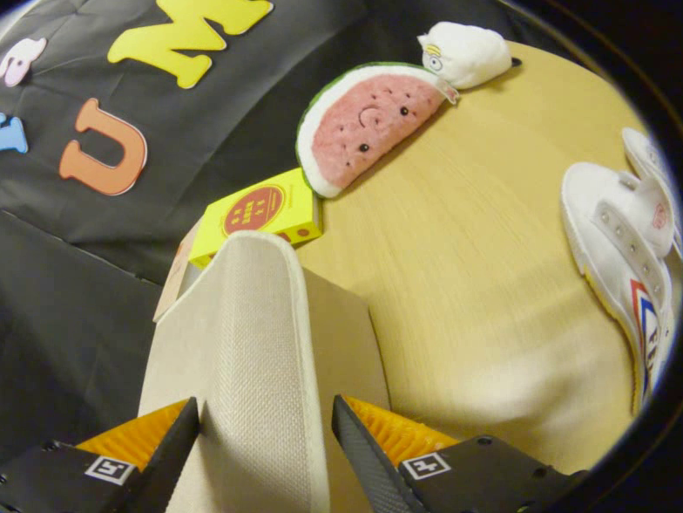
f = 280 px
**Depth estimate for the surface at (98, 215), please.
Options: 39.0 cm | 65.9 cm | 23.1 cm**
65.9 cm

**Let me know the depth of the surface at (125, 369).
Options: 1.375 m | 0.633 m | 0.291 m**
0.633 m

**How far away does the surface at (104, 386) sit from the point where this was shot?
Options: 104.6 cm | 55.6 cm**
55.6 cm

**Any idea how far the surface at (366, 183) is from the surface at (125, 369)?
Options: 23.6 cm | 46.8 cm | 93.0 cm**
93.0 cm

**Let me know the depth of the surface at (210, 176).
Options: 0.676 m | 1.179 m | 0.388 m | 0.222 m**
0.676 m

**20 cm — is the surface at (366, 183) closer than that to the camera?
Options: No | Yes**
No

